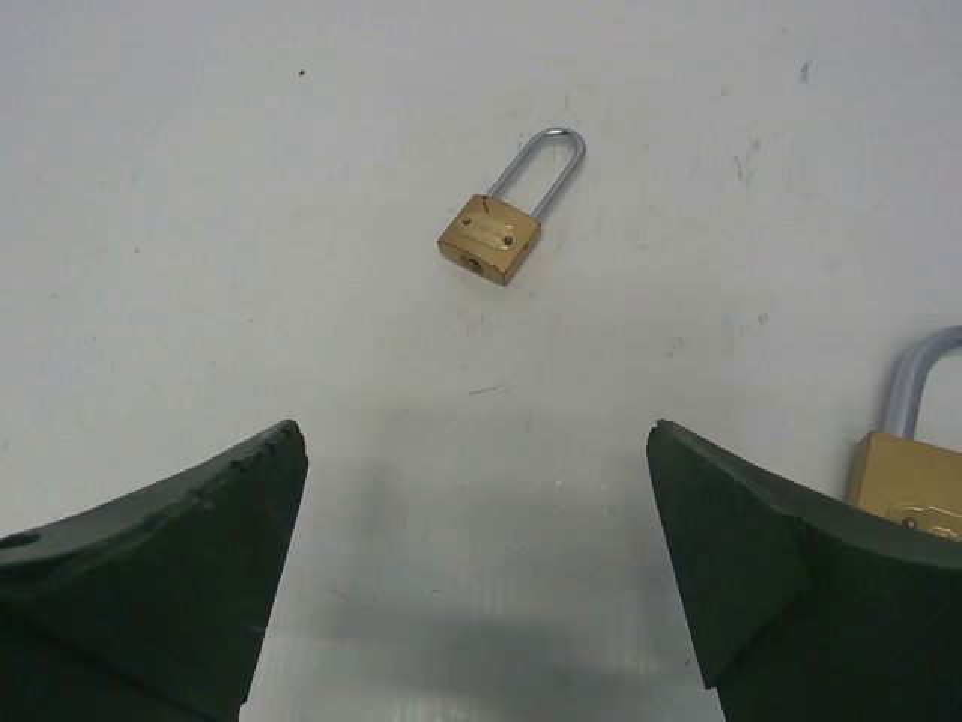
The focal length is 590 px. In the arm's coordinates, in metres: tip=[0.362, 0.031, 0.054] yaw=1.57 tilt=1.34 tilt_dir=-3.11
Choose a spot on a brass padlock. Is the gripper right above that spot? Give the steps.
Brass padlock: at (907, 482)
Spot straight below the gripper: (496, 477)
Error right in the image ≈ 0.114 m
Error up in the image ≈ -0.009 m
Image right, in the arm's axes = (cos(yaw), sin(yaw)) = (cos(1.57), sin(1.57)) = (0.001, 1.000)
Image up, in the arm's axes = (-sin(yaw), cos(yaw)) = (-1.000, 0.001)
Move = error right * image right + error up * image up = 0.114 * (0.001, 1.000) + (-0.009) * (-1.000, 0.001) = (0.009, 0.114) m
Goal = tip + move = (0.362, 0.031) + (0.009, 0.114) = (0.371, 0.145) m
Length of the move = sqrt(0.009^2 + 0.114^2) = 0.114 m
Lined up (within 0.02 m)? 0.114 >= 0.02, so no
